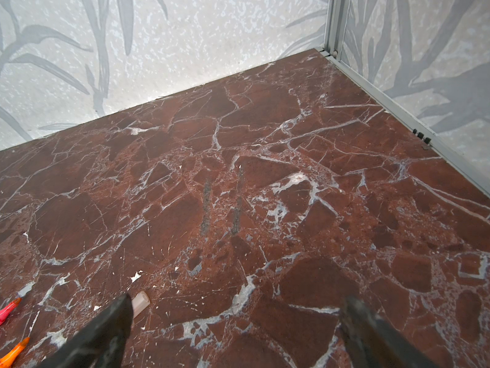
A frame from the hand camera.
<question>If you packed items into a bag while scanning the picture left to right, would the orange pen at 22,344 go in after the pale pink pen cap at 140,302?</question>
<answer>no</answer>
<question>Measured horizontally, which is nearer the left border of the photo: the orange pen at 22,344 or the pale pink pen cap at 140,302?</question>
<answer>the orange pen</answer>
